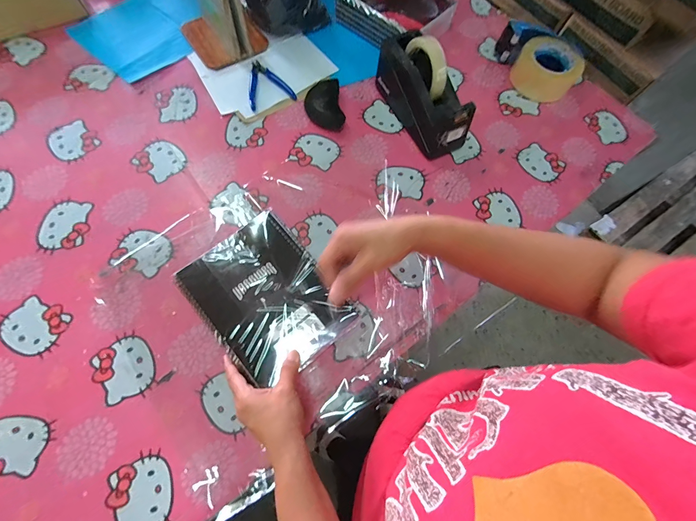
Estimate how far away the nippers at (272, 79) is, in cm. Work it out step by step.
Endpoints: (254, 61), (254, 113)
True span ~ 9.8 cm
Span in pixels = 113 - 61 = 52 px
Focal length ~ 320 px
Distance from the camera = focal length * true span / span in pixels = 320 * 9.8 / 52 = 60.3 cm
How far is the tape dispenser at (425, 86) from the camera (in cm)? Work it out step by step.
Endpoints: (392, 36), (456, 149)
True span ~ 22.1 cm
Span in pixels = sqrt((456 - 392)**2 + (149 - 36)**2) = 130 px
Distance from the camera = focal length * true span / span in pixels = 320 * 22.1 / 130 = 54.4 cm
